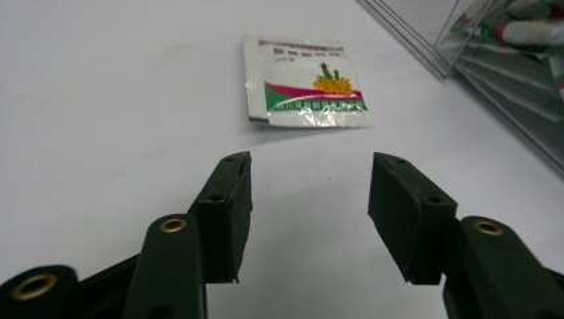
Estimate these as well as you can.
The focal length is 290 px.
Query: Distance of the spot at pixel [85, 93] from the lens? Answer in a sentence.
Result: Judging by eye, the spot at pixel [85, 93] is 17.0 centimeters from the camera.
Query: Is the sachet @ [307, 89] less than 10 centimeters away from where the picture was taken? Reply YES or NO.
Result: NO
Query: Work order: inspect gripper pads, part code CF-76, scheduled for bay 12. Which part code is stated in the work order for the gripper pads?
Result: The part code stated is CF-76.
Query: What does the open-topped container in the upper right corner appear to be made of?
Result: It appears to be made of clear plastic.
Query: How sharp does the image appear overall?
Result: Somewhat soft and grainy
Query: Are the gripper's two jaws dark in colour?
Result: Yes, they are.
